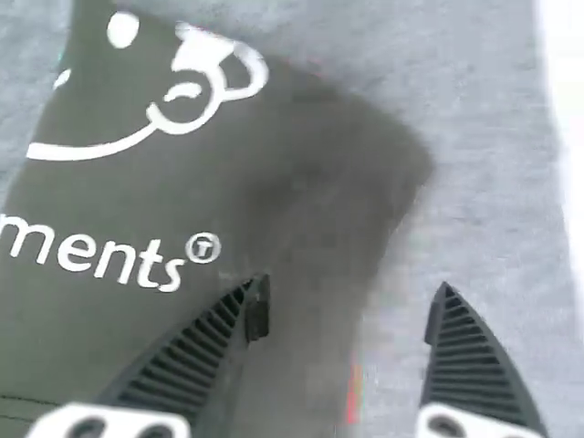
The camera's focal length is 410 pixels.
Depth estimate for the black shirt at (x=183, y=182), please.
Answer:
Roughly 159mm from the viewpoint.
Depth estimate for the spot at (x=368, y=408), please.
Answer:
Roughly 251mm from the viewpoint.
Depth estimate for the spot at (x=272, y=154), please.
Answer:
Roughly 165mm from the viewpoint.
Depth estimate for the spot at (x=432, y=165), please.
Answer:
Roughly 268mm from the viewpoint.
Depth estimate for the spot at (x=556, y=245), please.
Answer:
Roughly 306mm from the viewpoint.
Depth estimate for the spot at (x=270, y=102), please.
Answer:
Roughly 163mm from the viewpoint.
